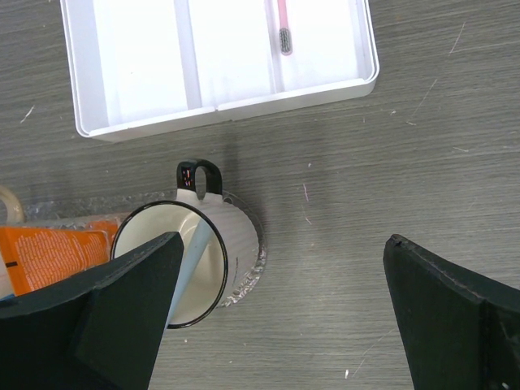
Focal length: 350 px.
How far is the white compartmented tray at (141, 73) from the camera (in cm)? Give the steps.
Physical size ≈ 27.7 cm
Edge pixels: (70, 71), (379, 71)
Size in the image = 379 - 70 = 309 px
Distance from the camera = focal length · physical size / size in the image = 350 · 27.7 / 309 = 31.4 cm
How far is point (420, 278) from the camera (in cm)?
11.0
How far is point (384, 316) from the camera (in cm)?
31.5
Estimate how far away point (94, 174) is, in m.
0.362
